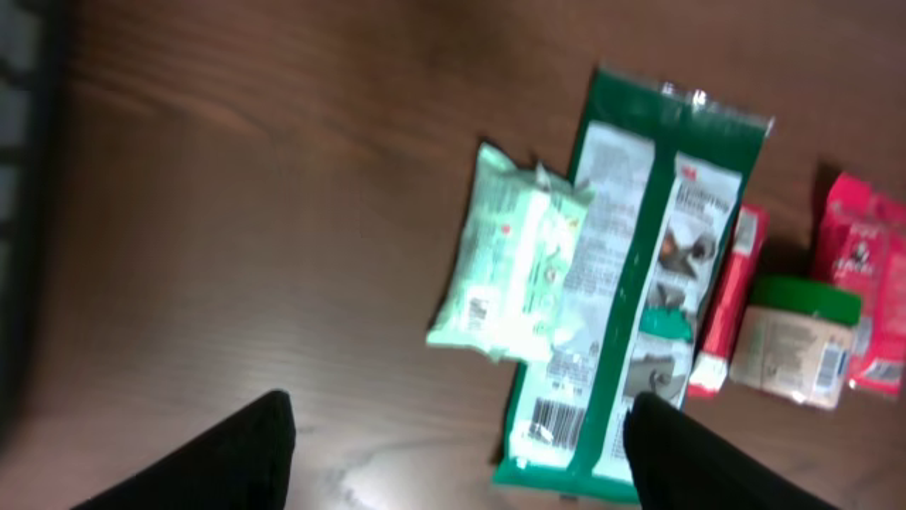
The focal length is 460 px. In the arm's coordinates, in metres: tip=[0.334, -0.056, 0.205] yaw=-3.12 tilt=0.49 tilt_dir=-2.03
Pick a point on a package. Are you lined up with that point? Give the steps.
Package: at (527, 206)
Spot straight below the gripper: (378, 297)
Error right in the picture: about 0.089 m
Error up in the picture: about 0.060 m
Picture right, in the arm's axes = (cos(yaw), sin(yaw)) = (cos(-3.12), sin(-3.12)) = (-1.000, -0.022)
Picture up, in the arm's axes = (-sin(yaw), cos(yaw)) = (0.022, -1.000)
Move = error right * picture right + error up * picture up = 0.089 * (-1.000, -0.022) + 0.060 * (0.022, -1.000) = (-0.088, -0.062) m
New position = tip + move = (0.334, -0.056) + (-0.088, -0.062) = (0.246, -0.118) m
Distance to move = sqrt((-0.088)^2 + (-0.062)^2) = 0.108 m
Lined up (within 0.02 m)? 0.108 >= 0.02, so no
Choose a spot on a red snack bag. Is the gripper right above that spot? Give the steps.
Red snack bag: at (859, 255)
Spot straight below the gripper: (378, 297)
Error right in the picture: about 0.375 m
Error up in the picture: about 0.029 m
Picture right, in the arm's axes = (cos(yaw), sin(yaw)) = (cos(-3.12), sin(-3.12)) = (-1.000, -0.022)
Picture up, in the arm's axes = (-sin(yaw), cos(yaw)) = (0.022, -1.000)
Move = error right * picture right + error up * picture up = 0.375 * (-1.000, -0.022) + 0.029 * (0.022, -1.000) = (-0.374, -0.037) m
New position = tip + move = (0.334, -0.056) + (-0.374, -0.037) = (-0.040, -0.093) m
Distance to move = sqrt((-0.374)^2 + (-0.037)^2) = 0.376 m
Lined up (within 0.02 m)? 0.376 >= 0.02, so no
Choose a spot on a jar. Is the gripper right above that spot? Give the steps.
Jar: at (797, 330)
Spot straight below the gripper: (378, 297)
Error right in the picture: about 0.283 m
Error up in the picture: about -0.022 m
Picture right, in the arm's axes = (cos(yaw), sin(yaw)) = (cos(-3.12), sin(-3.12)) = (-1.000, -0.022)
Picture up, in the arm's axes = (-sin(yaw), cos(yaw)) = (0.022, -1.000)
Move = error right * picture right + error up * picture up = 0.283 * (-1.000, -0.022) + (-0.022) * (0.022, -1.000) = (-0.283, 0.016) m
New position = tip + move = (0.334, -0.056) + (-0.283, 0.016) = (0.051, -0.040) m
Distance to move = sqrt((-0.283)^2 + 0.016^2) = 0.283 m
Lined up (within 0.02 m)? 0.283 >= 0.02, so no
